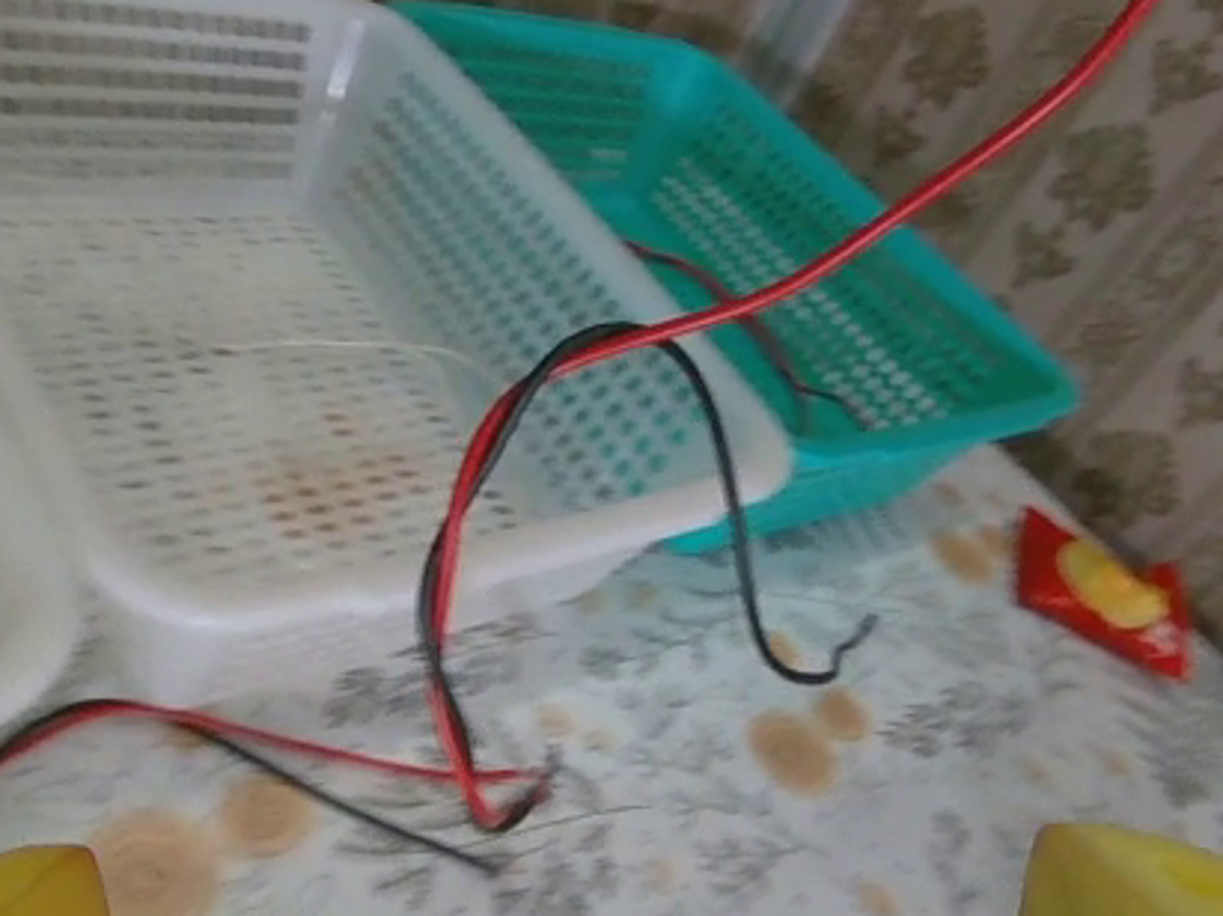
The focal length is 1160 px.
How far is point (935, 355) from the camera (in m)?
0.647
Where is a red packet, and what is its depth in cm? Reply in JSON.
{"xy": [1072, 584], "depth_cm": 62.8}
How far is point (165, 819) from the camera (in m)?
0.350
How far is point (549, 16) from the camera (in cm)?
68.4
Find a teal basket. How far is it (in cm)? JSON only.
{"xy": [688, 162], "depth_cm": 75.7}
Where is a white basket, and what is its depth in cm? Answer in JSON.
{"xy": [171, 171], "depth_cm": 56.2}
